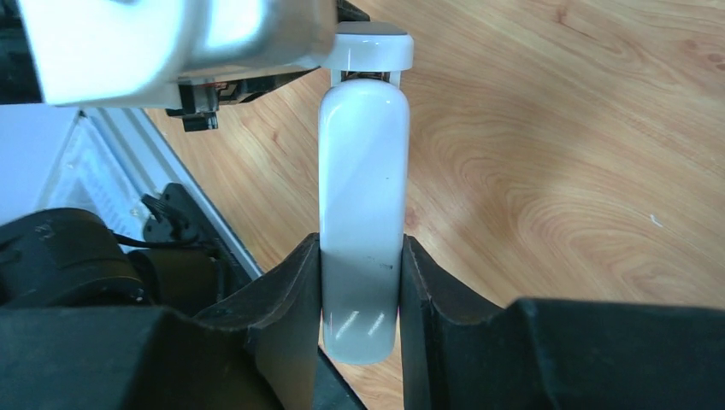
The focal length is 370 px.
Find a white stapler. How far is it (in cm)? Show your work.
Location: (362, 172)
Edge pixels: (319, 190), (405, 194)
Apparent size = sqrt((405 - 319)^2 + (194 - 190)^2) = 86 px
True size: about 2.7 cm
Distance from the camera = focal length * true size / apparent size = 370 * 2.7 / 86 = 11.6 cm
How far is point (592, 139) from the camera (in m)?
0.189
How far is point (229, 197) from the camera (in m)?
0.319
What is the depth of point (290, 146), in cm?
28.7
